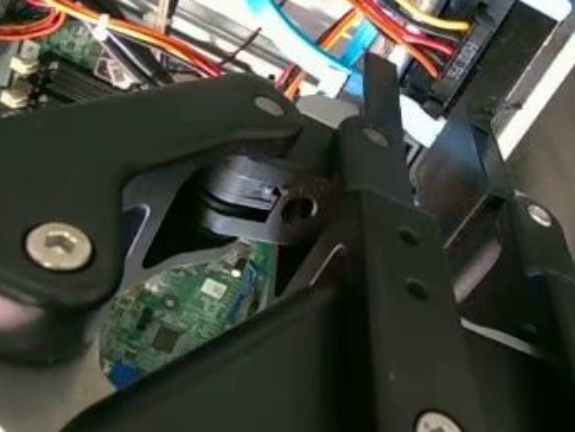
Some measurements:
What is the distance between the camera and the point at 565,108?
30.1 centimetres

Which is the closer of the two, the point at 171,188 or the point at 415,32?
The point at 171,188

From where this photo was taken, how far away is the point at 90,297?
6.9 centimetres

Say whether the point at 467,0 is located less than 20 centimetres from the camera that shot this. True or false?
True

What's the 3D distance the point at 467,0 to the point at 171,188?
11.4 centimetres

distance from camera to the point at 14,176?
7.7 centimetres

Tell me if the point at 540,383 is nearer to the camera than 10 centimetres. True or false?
True

